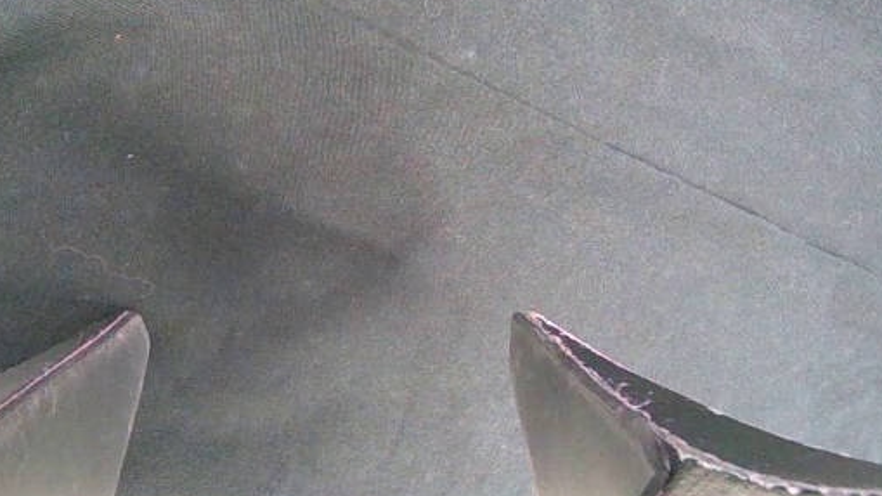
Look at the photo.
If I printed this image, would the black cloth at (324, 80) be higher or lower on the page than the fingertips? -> Higher.
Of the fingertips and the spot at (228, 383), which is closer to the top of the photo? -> The fingertips.
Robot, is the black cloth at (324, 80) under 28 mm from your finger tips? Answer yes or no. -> No.
